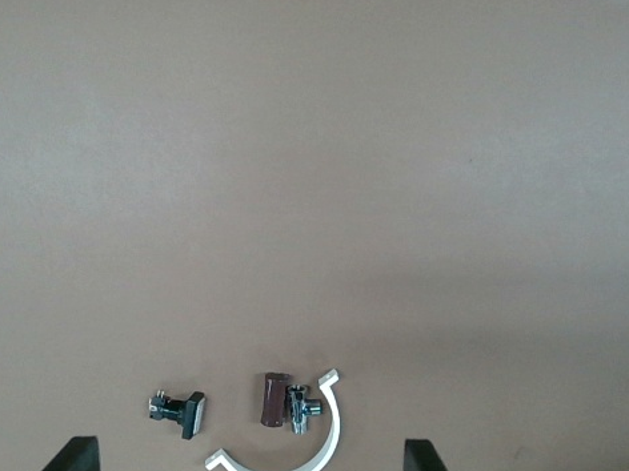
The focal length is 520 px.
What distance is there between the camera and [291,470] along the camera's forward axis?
2.094ft

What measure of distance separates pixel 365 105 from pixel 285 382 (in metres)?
0.344

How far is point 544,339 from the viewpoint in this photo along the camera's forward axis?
66.5 cm

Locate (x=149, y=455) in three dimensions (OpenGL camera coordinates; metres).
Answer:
(-0.207, -0.277, -0.619)

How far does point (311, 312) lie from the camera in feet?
2.074

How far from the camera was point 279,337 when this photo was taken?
629 mm

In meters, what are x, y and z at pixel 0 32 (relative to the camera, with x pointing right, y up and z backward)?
(-0.357, 0.231, -0.580)

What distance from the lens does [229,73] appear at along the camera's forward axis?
609mm

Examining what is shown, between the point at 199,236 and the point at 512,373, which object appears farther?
the point at 512,373

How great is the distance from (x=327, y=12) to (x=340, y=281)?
31.5 centimetres

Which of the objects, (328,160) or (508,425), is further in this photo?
(508,425)

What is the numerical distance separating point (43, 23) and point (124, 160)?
177mm

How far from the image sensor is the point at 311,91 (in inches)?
24.40

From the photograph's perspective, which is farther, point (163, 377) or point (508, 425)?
point (508, 425)

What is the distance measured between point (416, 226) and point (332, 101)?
0.592 feet

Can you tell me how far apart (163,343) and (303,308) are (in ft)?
0.581

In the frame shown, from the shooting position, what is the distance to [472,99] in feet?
2.100

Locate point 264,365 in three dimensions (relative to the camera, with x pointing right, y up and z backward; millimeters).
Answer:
(-62, -161, -629)

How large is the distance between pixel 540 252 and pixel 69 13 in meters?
0.627

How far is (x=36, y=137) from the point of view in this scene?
58.9 centimetres

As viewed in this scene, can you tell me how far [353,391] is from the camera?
642mm
